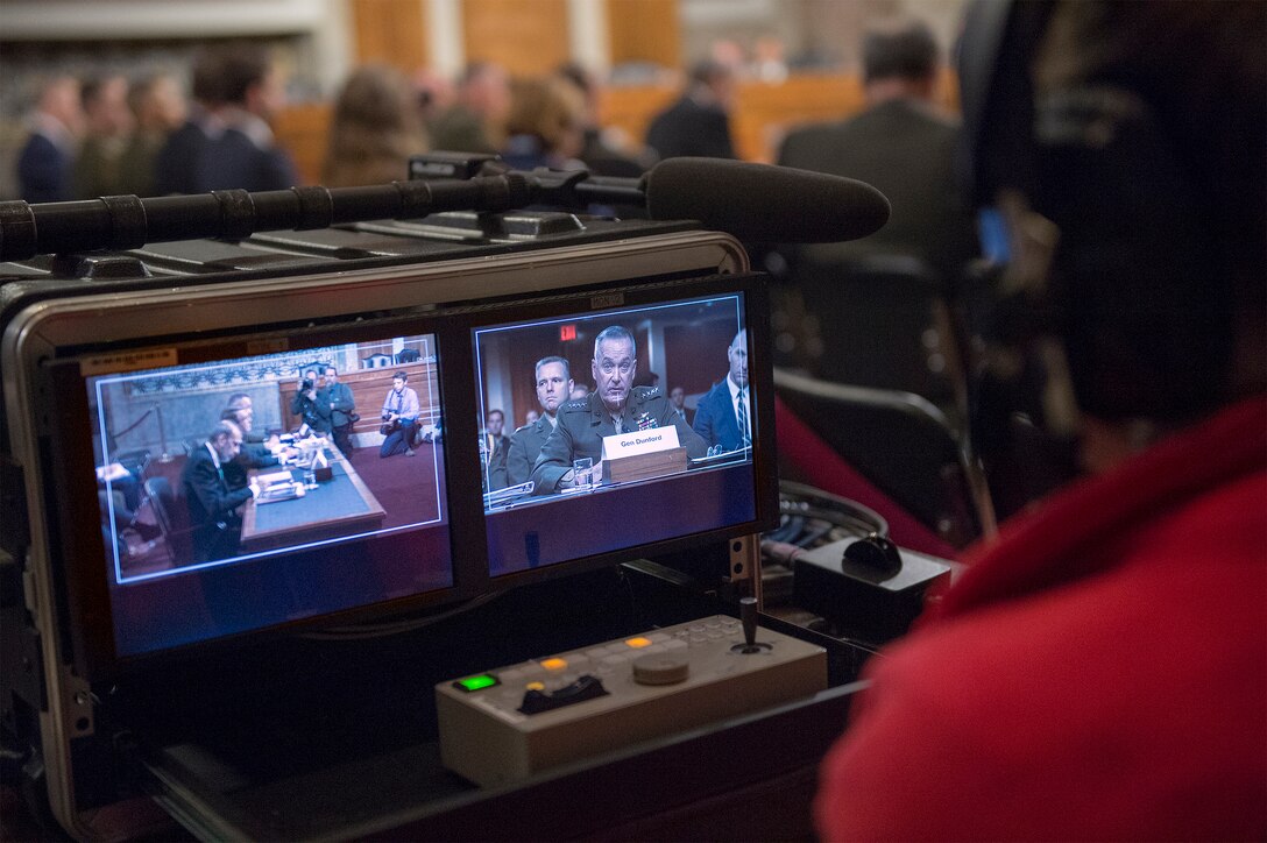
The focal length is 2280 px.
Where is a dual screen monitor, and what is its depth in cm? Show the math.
Pixel: (405, 465)
Edge pixels: (101, 515), (755, 403)
Apparent size = √((755 - 101)² + (515 - 403)²) = 664 px
True size ≈ 34.4 cm
Distance = focal length × true size / apparent size = 2280 × 34.4 / 664 = 118.1 cm
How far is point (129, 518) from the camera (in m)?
1.107
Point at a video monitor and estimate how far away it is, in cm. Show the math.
Pixel: (264, 486)
Edge pixels: (100, 522), (443, 447)
Apparent size = √((443 - 100)² + (522 - 447)²) = 351 px
True size ≈ 17.6 cm
Distance = focal length × true size / apparent size = 2280 × 17.6 / 351 = 114.3 cm
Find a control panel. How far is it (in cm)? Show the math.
Pixel: (618, 694)
Edge pixels: (440, 736), (820, 647)
Apparent size = √((820 - 440)² + (736 - 647)²) = 390 px
True size ≈ 19.7 cm
Distance = focal length × true size / apparent size = 2280 × 19.7 / 390 = 115.2 cm
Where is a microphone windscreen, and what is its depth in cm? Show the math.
Pixel: (765, 200)
Edge pixels: (644, 188), (887, 215)
Apparent size = √((887 - 644)² + (215 - 188)²) = 244 px
True size ≈ 14.2 cm
Distance = focal length × true size / apparent size = 2280 × 14.2 / 244 = 132.7 cm
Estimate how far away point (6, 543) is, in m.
1.121
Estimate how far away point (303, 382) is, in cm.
114.6
